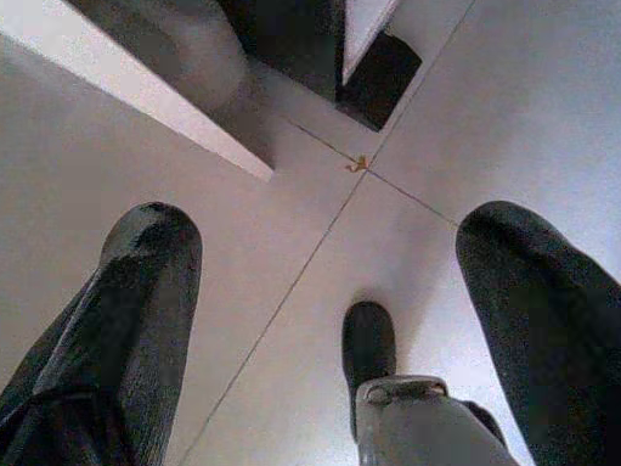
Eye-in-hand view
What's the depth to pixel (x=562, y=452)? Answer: Estimated at 2.9 in.
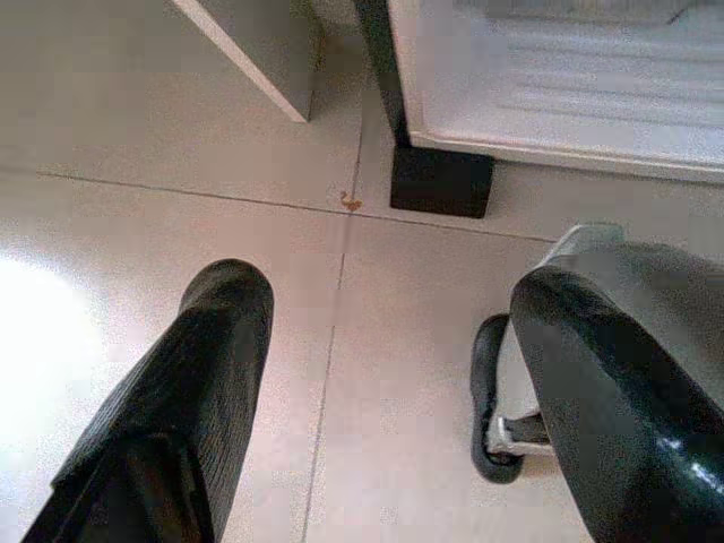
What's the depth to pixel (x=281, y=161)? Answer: Estimated at 21.8 in.
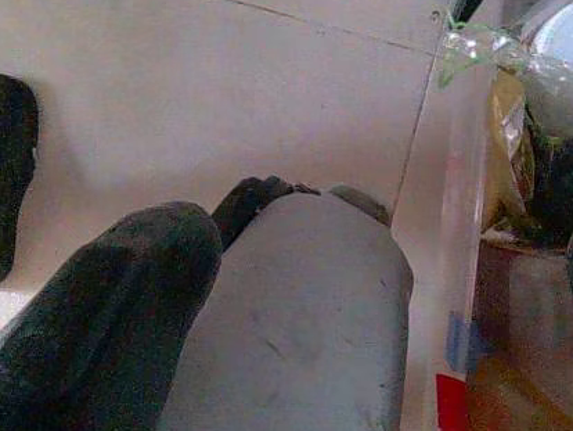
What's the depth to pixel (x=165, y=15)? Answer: Estimated at 21.6 in.
